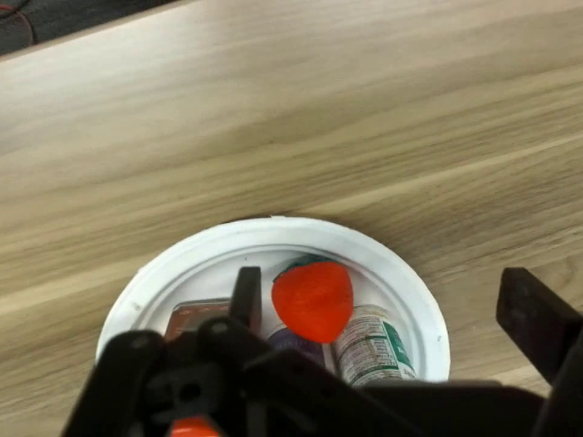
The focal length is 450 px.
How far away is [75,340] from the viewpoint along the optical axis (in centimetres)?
27.6

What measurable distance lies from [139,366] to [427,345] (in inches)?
8.48

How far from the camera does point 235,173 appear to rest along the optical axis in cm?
25.1

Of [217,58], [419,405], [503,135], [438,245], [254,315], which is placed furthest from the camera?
[438,245]

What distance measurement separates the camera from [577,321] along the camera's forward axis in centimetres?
12.2

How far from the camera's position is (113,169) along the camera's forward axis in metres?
0.244

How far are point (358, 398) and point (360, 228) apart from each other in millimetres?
189

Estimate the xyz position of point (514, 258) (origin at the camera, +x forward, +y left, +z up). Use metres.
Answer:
(0.283, -0.143, -0.025)

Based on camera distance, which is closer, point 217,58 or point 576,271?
point 217,58

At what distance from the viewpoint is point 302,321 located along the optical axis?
0.784 ft

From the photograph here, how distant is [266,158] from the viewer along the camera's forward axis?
0.817 ft

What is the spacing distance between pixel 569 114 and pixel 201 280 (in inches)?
9.24

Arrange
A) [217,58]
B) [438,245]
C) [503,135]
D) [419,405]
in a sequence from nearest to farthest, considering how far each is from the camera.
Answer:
1. [419,405]
2. [217,58]
3. [503,135]
4. [438,245]

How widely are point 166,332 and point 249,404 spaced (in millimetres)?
187

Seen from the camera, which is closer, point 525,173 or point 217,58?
point 217,58

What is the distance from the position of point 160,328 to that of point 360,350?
119 mm

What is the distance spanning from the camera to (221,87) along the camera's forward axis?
0.235 m

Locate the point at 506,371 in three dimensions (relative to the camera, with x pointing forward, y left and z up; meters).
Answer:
(0.313, -0.153, -0.108)

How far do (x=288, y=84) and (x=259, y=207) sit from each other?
0.070 metres

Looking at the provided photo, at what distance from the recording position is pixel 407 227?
0.270m

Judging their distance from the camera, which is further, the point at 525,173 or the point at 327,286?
the point at 525,173

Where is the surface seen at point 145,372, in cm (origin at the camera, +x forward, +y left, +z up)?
(9.7, 3.2, -3.3)

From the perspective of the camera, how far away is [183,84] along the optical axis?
23.3 cm
